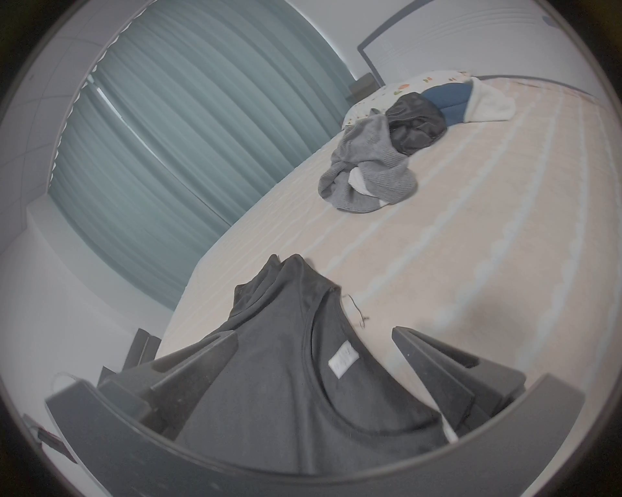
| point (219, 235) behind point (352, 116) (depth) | 682 mm. |
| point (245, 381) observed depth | 193 mm. |
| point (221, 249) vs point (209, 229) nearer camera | Point (221, 249). |
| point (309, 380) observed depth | 146 mm. |
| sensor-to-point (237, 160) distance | 1199 mm. |
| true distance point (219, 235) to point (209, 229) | 116 mm. |
